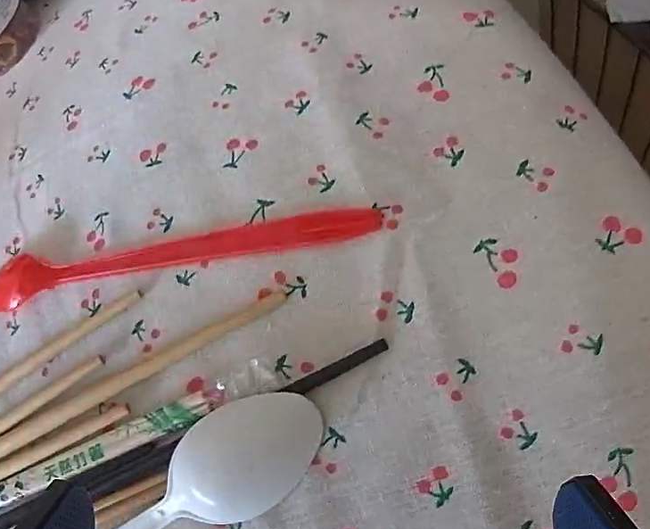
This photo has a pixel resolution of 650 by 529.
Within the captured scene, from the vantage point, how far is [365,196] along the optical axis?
191mm

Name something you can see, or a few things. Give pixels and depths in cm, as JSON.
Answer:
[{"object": "white spoon", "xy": [243, 458], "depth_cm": 16.0}, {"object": "chopsticks", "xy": [28, 402], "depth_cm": 19.6}]

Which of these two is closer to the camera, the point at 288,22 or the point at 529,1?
the point at 288,22

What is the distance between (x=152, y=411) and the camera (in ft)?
0.600

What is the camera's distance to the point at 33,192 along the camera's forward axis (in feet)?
0.794

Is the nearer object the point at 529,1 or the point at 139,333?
the point at 139,333

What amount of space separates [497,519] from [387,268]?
86 millimetres

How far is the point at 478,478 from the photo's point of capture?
146mm

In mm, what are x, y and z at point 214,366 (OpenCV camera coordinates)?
(-38, 34, 183)

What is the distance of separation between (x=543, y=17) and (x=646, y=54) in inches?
4.55

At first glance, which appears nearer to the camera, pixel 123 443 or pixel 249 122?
pixel 123 443

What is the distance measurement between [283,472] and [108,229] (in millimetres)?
126

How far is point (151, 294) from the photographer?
0.661ft

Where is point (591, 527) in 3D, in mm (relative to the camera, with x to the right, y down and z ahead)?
(50, 48, 86)

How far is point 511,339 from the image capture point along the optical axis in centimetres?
15.8

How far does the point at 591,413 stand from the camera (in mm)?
141

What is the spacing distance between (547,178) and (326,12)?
12.6 centimetres

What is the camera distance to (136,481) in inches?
6.81
